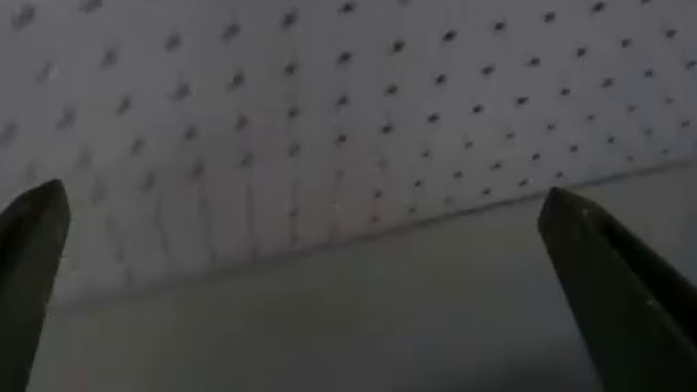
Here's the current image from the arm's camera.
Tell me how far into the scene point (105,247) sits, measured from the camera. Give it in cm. 30.9 centimetres
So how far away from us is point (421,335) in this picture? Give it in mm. 340 millimetres
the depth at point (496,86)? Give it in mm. 336 millimetres
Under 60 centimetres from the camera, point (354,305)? Yes
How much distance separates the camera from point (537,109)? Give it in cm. 35.6 centimetres
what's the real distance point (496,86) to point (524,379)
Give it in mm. 153 millimetres
